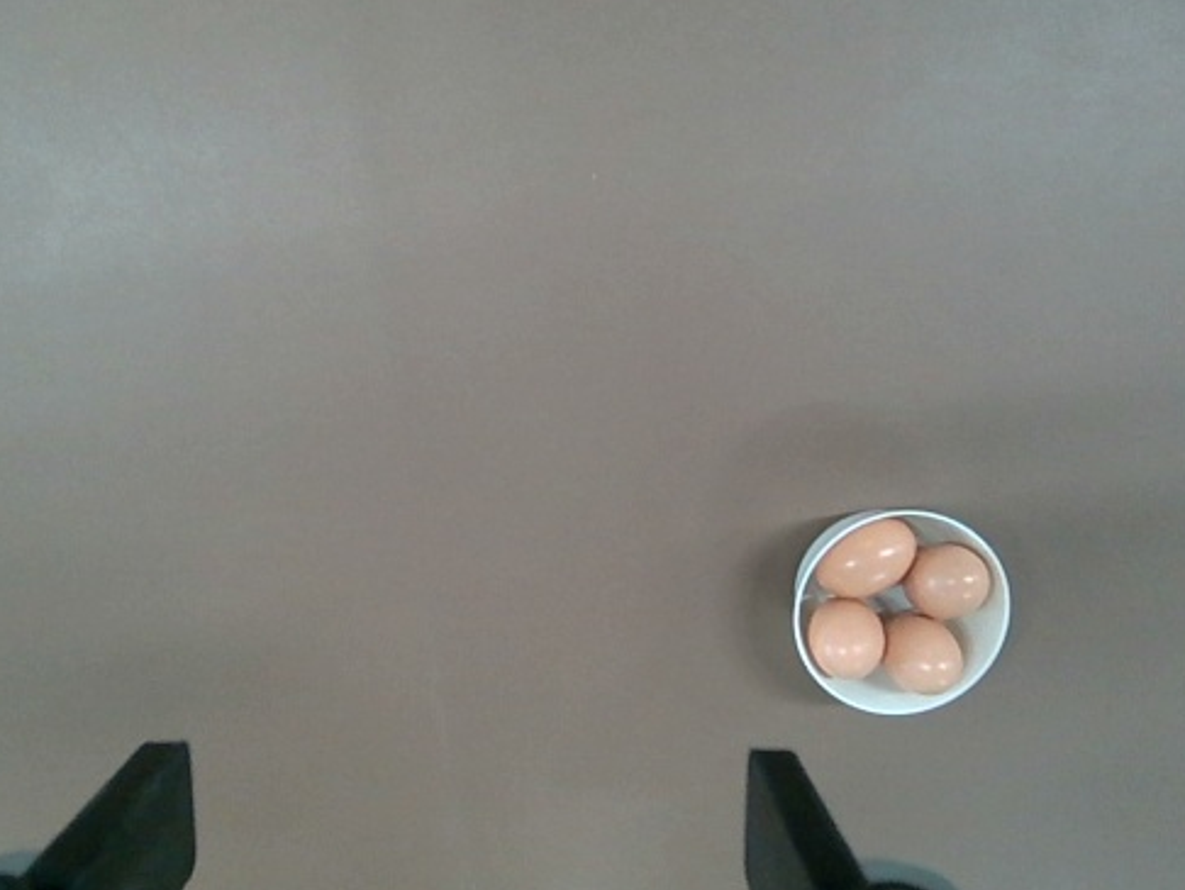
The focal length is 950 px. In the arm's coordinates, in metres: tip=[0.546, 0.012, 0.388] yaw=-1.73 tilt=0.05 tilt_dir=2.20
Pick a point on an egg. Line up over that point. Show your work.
Egg: pixel (866, 562)
Spot straight below the gripper: (538, 427)
Gap right in the image ≈ 0.182 m
Gap up in the image ≈ -0.071 m
Image right, in the arm's axes = (cos(yaw), sin(yaw)) = (cos(-1.73), sin(-1.73)) = (-0.159, -0.987)
Image up, in the arm's axes = (-sin(yaw), cos(yaw)) = (0.987, -0.159)
Move = gap right × image right + gap up × image up = 0.182 × (-0.159, -0.987) + (-0.071) × (0.987, -0.159) = (-0.099, -0.168) m
Goal = tip + move = (0.546, 0.012) + (-0.099, -0.168) = (0.447, -0.156) m
Distance to move = √((-0.099)² + (-0.168)²) = 0.195 m
Already lined up (within 0.02 m)? 0.195 ≥ 0.02, so no
